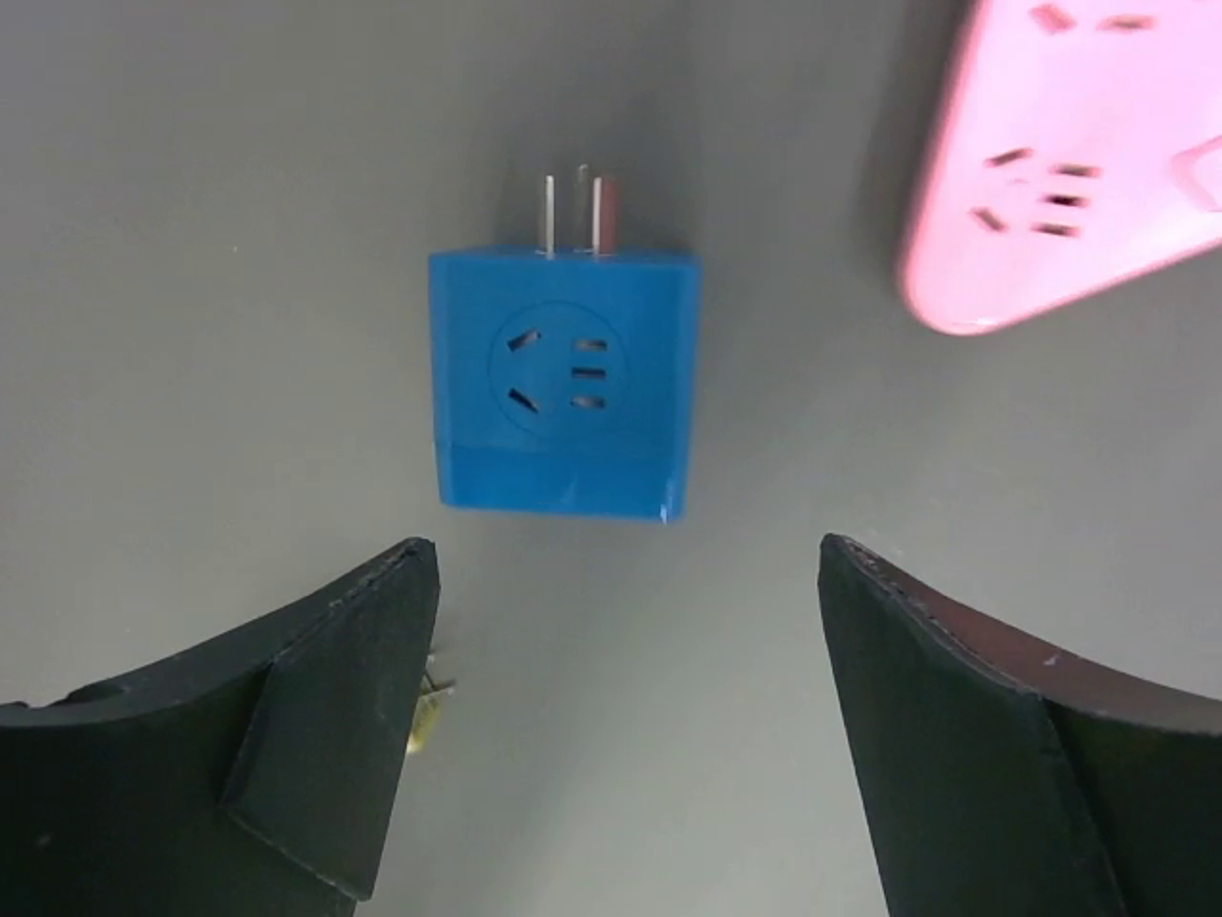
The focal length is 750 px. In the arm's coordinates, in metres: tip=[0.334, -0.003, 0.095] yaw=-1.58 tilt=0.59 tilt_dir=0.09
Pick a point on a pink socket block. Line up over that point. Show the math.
Pink socket block: at (1070, 172)
Where the gripper would land: (632, 520)
Error right in the image: about 0.093 m
Error up in the image: about 0.075 m
Image right, in the arm's axes = (cos(yaw), sin(yaw)) = (cos(-1.58), sin(-1.58)) = (-0.009, -1.000)
Image up, in the arm's axes = (-sin(yaw), cos(yaw)) = (1.000, -0.009)
Move = error right * image right + error up * image up = 0.093 * (-0.009, -1.000) + 0.075 * (1.000, -0.009) = (0.074, -0.094) m
Target = tip + move = (0.334, -0.003) + (0.074, -0.094) = (0.408, -0.097) m
Distance to move = sqrt(0.074^2 + (-0.094)^2) = 0.120 m
Lined up already (within 0.02 m)? 0.120 >= 0.02, so no
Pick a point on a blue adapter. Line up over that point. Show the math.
Blue adapter: at (566, 383)
Where the gripper would land: (632, 520)
Error right in the image: about -0.014 m
Error up in the image: about 0.031 m
Image right, in the arm's axes = (cos(yaw), sin(yaw)) = (cos(-1.58), sin(-1.58)) = (-0.009, -1.000)
Image up, in the arm's axes = (-sin(yaw), cos(yaw)) = (1.000, -0.009)
Move = error right * image right + error up * image up = -0.014 * (-0.009, -1.000) + 0.031 * (1.000, -0.009) = (0.031, 0.014) m
Target = tip + move = (0.334, -0.003) + (0.031, 0.014) = (0.365, 0.011) m
Distance to move = sqrt(0.031^2 + 0.014^2) = 0.034 m
Lined up already (within 0.02 m)? 0.034 >= 0.02, so no
